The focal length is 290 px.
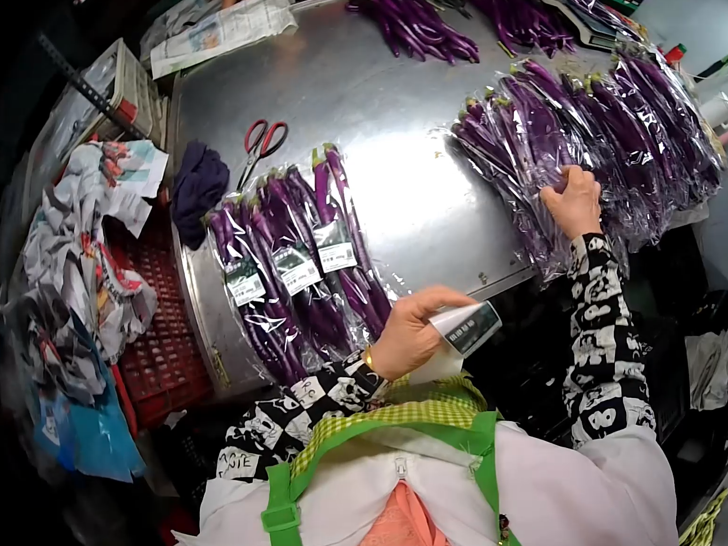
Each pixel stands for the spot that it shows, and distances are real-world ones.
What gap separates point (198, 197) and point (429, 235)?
1.622 ft

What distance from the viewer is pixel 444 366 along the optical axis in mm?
322

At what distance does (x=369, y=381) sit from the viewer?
0.300 m

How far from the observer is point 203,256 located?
1.888ft

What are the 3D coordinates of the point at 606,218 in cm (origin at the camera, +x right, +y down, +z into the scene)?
(52.5, -12.3, 46.4)

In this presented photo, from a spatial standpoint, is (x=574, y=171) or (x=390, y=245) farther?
(x=390, y=245)

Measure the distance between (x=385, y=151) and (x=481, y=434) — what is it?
547mm

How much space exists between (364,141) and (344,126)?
0.212ft

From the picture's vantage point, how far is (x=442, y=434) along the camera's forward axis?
0.188m

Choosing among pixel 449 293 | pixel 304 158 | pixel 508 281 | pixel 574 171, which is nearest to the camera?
pixel 449 293

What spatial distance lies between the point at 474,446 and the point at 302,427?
0.197m

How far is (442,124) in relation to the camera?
0.574 m

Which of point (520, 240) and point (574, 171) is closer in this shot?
point (574, 171)

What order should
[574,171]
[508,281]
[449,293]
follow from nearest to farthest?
[449,293] < [574,171] < [508,281]

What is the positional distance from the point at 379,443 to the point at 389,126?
59.4 centimetres

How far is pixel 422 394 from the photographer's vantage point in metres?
0.387

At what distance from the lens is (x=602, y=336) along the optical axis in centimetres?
26.3

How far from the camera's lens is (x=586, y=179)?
0.313 m

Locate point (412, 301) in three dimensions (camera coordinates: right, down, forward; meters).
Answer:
(0.050, 0.030, 0.297)

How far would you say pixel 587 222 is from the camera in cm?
30.4

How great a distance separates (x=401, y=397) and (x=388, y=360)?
5.04 inches

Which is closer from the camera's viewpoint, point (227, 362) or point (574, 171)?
point (574, 171)

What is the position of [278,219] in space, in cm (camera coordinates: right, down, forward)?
(-15.9, -9.7, 51.3)
